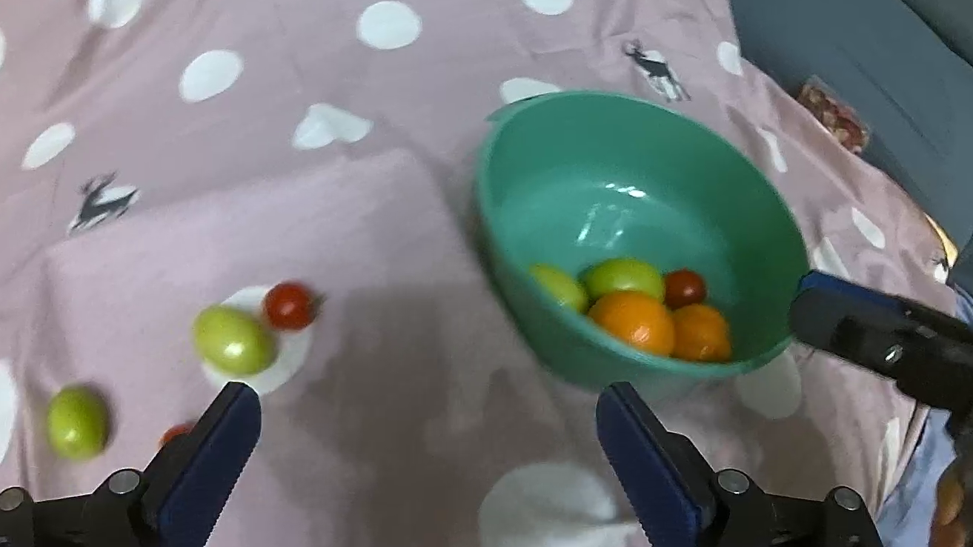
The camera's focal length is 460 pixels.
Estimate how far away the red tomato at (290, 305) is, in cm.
25.3
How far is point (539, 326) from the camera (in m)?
0.201
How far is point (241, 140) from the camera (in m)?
0.351
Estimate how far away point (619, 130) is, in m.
0.295
